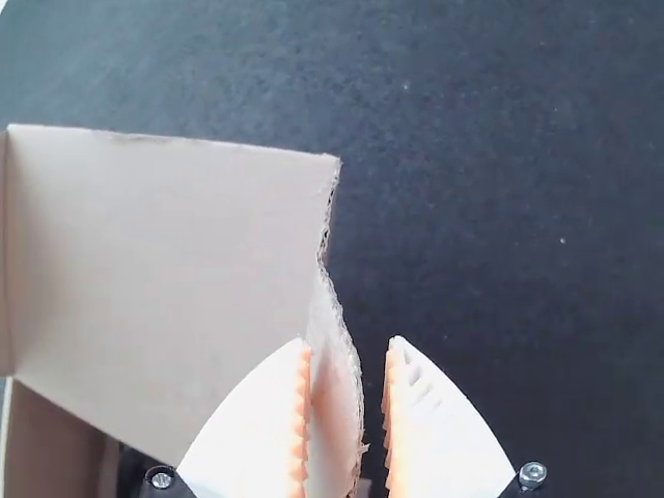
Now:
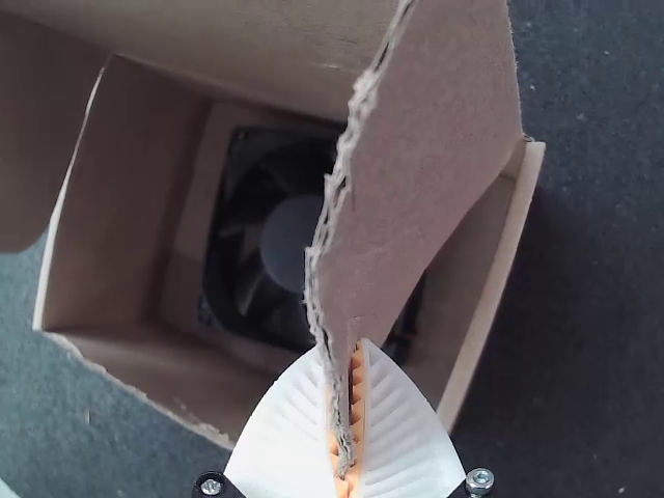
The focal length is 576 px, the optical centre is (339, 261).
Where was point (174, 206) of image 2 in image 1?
[94, 474]
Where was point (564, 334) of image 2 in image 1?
out of view
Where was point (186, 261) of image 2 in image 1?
out of view
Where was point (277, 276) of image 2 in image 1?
out of view
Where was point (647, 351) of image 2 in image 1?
out of view
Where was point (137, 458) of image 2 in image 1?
out of view
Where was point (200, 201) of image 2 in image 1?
[113, 472]
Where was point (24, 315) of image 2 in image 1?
out of view
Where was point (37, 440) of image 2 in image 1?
out of view
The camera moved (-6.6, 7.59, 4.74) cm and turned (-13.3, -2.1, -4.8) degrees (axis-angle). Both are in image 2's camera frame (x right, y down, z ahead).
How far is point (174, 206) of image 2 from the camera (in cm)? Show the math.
Match in image 1: (94, 474)
Lens distortion: too large to triangulate
Depth ≈ 28.8 cm
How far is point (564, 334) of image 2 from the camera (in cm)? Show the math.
Match in image 1: out of view, so can't triangulate
Depth ≈ 23.5 cm
